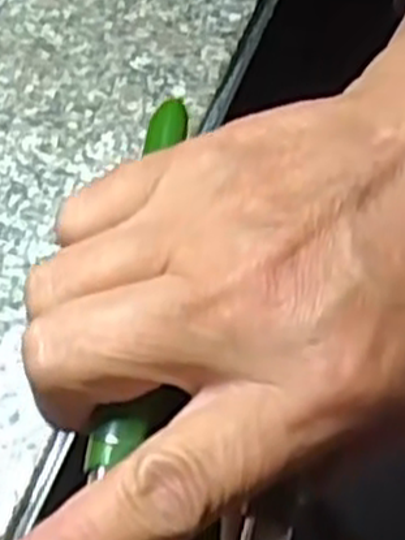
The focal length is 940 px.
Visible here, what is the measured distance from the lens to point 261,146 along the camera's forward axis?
0.208 m

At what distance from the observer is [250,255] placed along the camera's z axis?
190mm

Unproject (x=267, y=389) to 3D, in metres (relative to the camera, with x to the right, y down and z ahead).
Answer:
(0.013, 0.023, 0.187)

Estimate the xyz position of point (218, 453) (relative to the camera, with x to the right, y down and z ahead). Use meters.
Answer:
(0.003, 0.036, 0.185)

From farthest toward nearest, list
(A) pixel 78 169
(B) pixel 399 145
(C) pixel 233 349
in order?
(A) pixel 78 169
(B) pixel 399 145
(C) pixel 233 349

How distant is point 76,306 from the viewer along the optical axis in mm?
193

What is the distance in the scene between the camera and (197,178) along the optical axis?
0.207 m

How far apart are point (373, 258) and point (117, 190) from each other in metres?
0.059

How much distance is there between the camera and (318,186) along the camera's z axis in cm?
20.1

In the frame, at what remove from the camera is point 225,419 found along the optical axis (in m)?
0.188

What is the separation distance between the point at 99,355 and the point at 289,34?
0.287 meters

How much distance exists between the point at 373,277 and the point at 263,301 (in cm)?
2.4

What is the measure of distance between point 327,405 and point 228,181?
0.052 m

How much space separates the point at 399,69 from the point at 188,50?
0.699 feet

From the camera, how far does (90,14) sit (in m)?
0.437

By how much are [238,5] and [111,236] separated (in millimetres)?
265

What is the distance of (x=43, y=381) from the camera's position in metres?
0.188

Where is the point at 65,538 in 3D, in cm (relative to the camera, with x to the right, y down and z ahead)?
(-2.6, 5.1, 17.9)

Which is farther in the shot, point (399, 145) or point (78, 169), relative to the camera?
point (78, 169)

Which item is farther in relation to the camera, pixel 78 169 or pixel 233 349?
pixel 78 169

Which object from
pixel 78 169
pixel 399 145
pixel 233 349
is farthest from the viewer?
pixel 78 169

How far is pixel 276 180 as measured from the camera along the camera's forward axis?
20.3 centimetres
